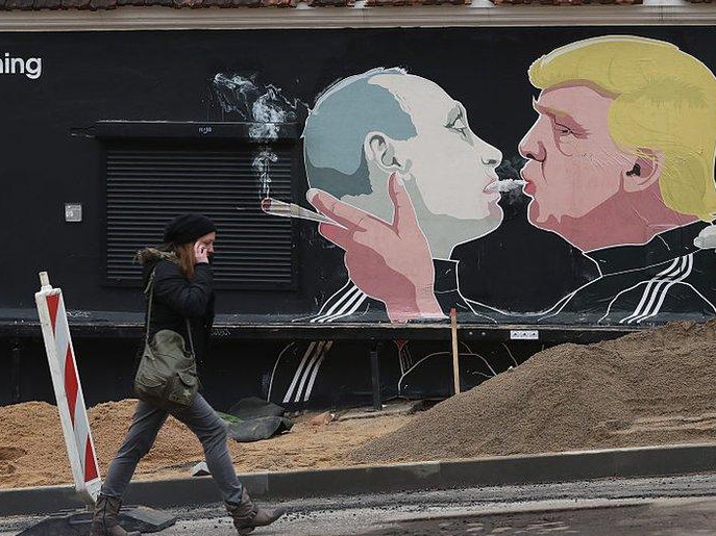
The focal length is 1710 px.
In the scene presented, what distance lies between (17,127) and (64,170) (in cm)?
63

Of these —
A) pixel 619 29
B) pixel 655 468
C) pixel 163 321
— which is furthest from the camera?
pixel 619 29

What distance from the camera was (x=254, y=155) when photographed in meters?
16.3

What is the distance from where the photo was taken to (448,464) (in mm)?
11799

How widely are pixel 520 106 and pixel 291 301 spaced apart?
2.85 metres

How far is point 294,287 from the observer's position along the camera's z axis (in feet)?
53.6

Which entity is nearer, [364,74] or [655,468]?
[655,468]

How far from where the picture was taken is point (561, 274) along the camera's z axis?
1594cm

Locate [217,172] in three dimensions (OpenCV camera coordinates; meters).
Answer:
(-1.34, -0.92, 16.36)

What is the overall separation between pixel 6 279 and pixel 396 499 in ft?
22.1

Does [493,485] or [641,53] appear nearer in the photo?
[493,485]

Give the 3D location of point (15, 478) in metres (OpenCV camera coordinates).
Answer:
(-2.53, 1.56, 12.62)

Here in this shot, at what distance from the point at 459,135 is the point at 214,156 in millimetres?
2346

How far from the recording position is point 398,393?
52.4 ft

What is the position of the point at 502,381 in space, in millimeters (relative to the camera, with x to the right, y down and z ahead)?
(1100, 863, 13041)

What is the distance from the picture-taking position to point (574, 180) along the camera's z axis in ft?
51.9

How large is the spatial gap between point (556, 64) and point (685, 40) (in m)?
1.18

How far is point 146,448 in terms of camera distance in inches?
397

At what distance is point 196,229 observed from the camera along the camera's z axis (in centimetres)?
988

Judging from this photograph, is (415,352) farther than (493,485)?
Yes

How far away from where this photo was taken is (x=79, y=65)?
54.2ft

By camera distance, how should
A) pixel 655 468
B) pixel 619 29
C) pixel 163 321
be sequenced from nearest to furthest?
pixel 163 321 → pixel 655 468 → pixel 619 29

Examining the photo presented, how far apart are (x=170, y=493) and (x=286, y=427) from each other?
10.4ft
